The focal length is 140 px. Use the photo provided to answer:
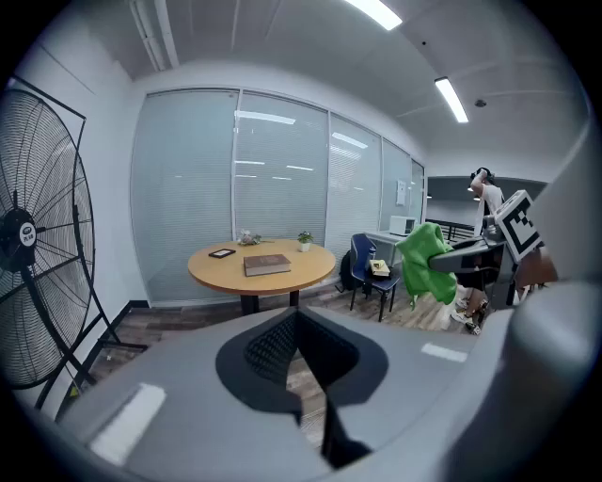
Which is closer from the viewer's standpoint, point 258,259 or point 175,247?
point 258,259

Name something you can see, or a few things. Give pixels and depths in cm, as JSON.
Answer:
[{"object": "book", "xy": [267, 265], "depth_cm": 65.9}]

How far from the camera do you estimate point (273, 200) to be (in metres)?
1.46

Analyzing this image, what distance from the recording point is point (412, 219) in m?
1.78

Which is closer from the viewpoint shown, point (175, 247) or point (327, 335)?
point (327, 335)

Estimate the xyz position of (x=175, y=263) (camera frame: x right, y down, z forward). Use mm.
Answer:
(-1236, 242, 1156)

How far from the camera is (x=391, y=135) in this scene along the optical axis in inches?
80.14

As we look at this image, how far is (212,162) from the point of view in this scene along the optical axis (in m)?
1.14

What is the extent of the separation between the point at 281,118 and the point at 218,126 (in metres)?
0.68

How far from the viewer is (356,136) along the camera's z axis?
1732 mm

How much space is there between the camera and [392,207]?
91.83 inches

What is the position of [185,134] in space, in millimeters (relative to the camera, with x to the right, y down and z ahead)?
(-1089, -1017, 965)

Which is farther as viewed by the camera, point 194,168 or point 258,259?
point 194,168

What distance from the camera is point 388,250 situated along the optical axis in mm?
2413

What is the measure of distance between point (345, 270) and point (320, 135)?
1835 mm

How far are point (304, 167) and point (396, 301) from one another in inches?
79.65

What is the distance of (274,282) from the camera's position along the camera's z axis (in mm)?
581

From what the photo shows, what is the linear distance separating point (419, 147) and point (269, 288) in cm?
440.9
